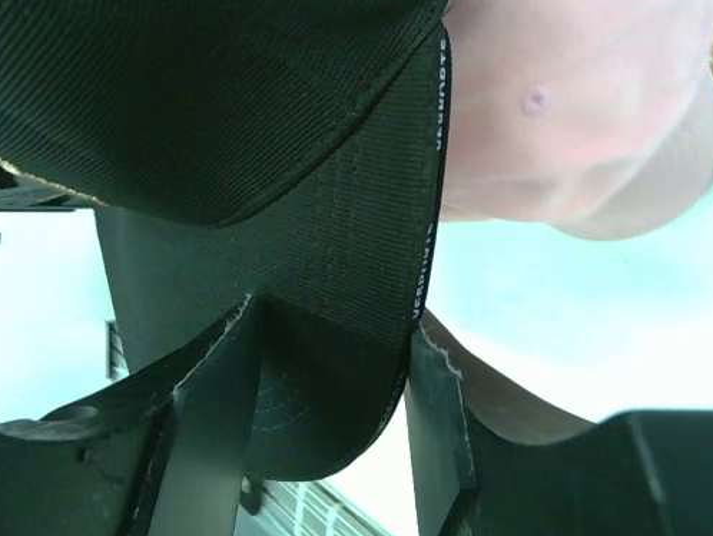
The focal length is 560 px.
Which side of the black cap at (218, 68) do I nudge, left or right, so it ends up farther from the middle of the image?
right

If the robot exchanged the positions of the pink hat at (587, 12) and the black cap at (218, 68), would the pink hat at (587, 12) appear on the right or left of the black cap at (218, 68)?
left

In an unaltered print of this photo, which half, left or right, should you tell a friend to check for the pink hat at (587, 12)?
right

